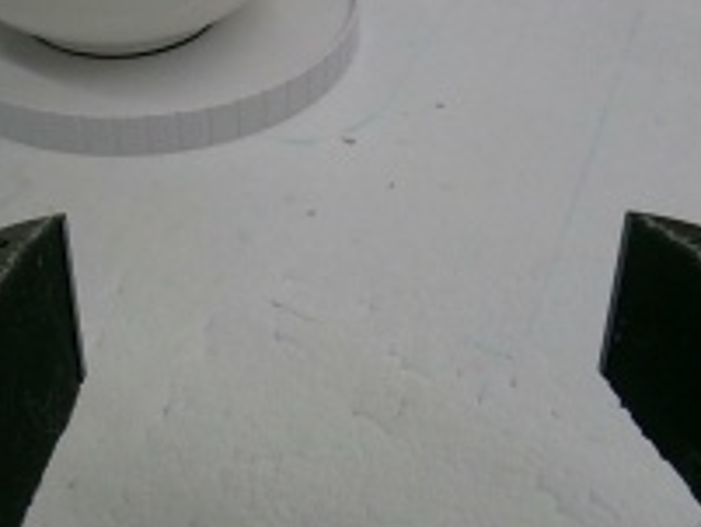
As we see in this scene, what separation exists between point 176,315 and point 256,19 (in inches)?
5.24

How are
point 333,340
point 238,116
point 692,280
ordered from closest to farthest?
point 692,280 → point 333,340 → point 238,116

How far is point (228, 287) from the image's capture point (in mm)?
207

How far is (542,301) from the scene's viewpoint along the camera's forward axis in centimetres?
21.5

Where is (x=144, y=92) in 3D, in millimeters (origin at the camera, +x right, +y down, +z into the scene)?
(-68, -56, 246)

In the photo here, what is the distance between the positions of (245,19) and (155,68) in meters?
0.044

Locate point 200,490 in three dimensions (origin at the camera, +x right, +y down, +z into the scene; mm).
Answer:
(-34, 51, 165)

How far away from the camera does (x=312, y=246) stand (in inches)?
8.72

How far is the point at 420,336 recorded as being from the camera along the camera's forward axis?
20.2cm

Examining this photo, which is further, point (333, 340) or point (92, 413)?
point (333, 340)

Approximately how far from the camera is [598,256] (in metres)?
0.229

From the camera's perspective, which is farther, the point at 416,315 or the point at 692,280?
the point at 416,315

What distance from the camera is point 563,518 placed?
170 millimetres

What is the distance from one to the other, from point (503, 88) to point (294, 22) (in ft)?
0.263

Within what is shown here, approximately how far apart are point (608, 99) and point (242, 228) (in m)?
0.147

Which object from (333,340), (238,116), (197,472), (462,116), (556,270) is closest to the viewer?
(197,472)

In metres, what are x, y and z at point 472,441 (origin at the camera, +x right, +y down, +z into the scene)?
(0.029, 0.042, 0.181)

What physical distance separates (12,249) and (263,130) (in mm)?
170

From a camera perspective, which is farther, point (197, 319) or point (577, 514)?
point (197, 319)

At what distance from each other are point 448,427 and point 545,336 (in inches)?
1.63

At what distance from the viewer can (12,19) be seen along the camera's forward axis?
233 mm

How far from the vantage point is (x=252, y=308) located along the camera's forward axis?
0.203 meters

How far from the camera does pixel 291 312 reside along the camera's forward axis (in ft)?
0.668
